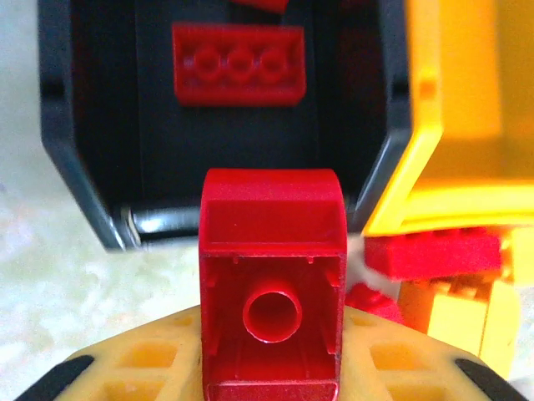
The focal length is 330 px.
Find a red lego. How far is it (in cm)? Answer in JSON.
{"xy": [273, 231], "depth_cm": 6.6}
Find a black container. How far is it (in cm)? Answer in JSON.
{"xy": [132, 152], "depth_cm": 15.6}
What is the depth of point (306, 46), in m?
0.182
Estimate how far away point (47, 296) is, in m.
0.169
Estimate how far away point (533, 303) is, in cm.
21.3
